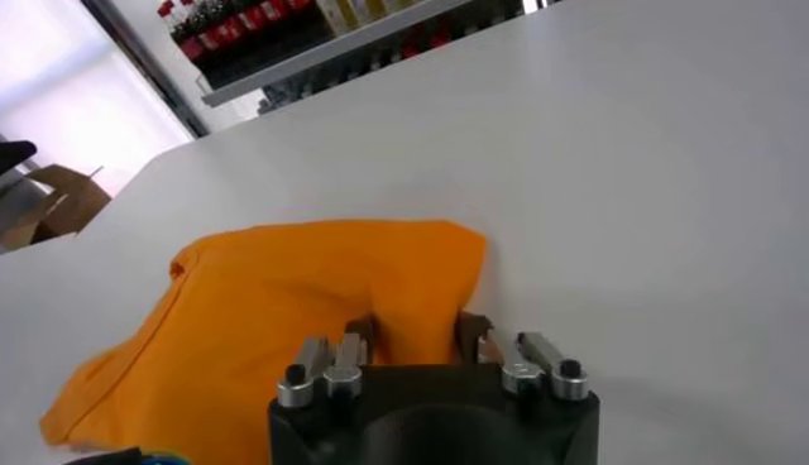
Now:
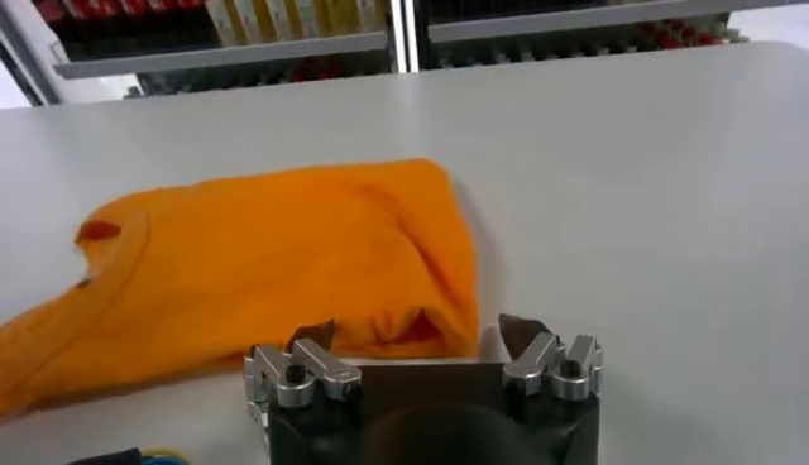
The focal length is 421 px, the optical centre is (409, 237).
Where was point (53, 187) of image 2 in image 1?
[246, 207]
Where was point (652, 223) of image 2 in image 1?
out of view
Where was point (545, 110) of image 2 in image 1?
out of view
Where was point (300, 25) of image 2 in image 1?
out of view
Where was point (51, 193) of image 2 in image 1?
[247, 214]
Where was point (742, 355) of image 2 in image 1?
out of view
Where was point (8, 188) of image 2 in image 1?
[211, 216]
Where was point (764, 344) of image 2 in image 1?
out of view
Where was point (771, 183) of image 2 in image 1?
out of view
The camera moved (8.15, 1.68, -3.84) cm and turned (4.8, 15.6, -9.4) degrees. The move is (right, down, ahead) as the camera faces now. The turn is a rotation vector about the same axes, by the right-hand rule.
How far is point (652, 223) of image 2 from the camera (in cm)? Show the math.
Same point in image 1: out of view, so can't triangulate
Depth by eye: about 29.8 cm
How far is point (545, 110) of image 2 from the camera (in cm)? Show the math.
Same point in image 1: out of view, so can't triangulate
Depth by eye: about 44.8 cm
